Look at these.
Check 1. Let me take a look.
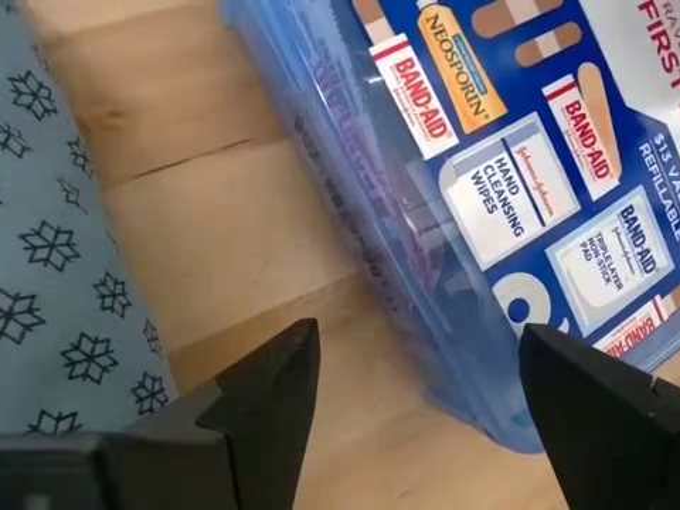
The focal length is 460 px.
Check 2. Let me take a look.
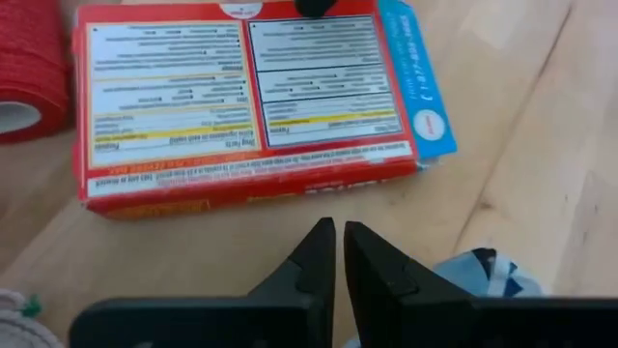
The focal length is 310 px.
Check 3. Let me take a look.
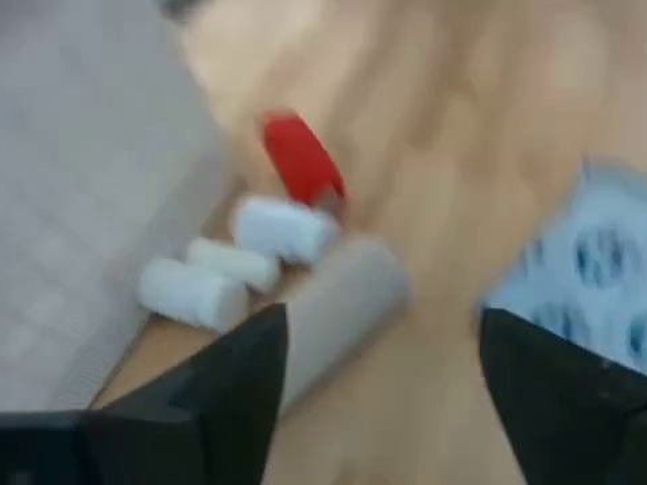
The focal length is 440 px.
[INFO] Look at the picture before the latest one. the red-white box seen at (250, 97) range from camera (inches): 4
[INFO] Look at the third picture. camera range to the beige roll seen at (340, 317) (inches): 11
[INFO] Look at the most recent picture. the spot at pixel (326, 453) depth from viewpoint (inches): 10
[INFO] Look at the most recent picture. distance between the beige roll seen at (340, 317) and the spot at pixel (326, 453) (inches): 3
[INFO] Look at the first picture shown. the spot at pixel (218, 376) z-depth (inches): 3
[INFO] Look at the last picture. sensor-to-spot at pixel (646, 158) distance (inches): 12
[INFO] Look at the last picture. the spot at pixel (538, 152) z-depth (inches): 13
